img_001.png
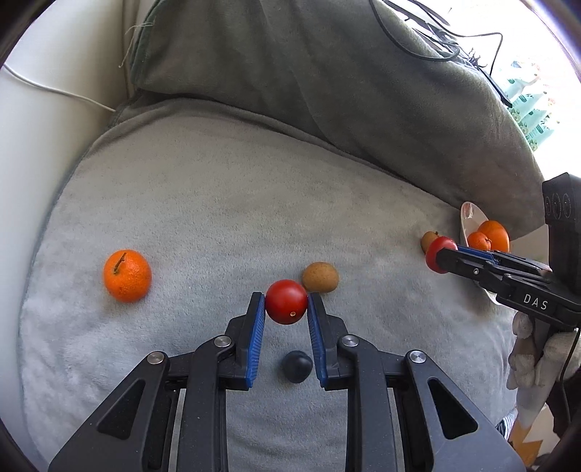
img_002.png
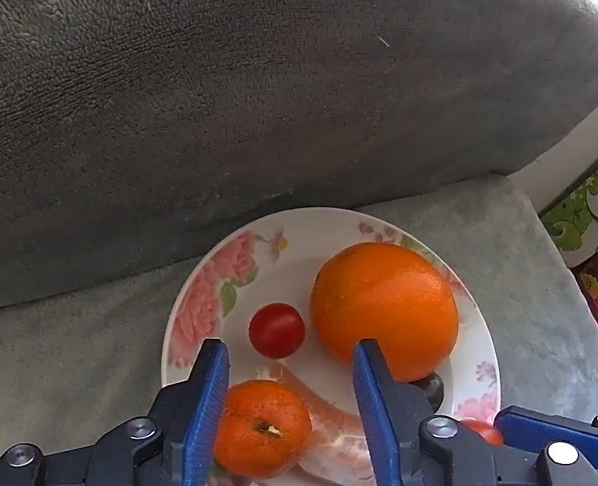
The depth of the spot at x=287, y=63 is 13.1 cm.
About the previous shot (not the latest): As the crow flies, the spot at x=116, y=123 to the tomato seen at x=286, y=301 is 26.8 cm.
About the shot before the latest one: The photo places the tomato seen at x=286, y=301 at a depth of 11.0 cm.
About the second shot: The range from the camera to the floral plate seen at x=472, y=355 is 21.5 cm.
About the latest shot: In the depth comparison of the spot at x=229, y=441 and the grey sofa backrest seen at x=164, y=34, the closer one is the grey sofa backrest seen at x=164, y=34.
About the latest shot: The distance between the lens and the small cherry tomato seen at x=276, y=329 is 19.1 cm.
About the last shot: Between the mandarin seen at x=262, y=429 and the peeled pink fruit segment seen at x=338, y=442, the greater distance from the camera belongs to the peeled pink fruit segment.
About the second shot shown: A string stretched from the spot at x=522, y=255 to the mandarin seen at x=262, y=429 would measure 26.8 cm.
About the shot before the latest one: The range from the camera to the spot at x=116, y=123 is 17.7 cm.
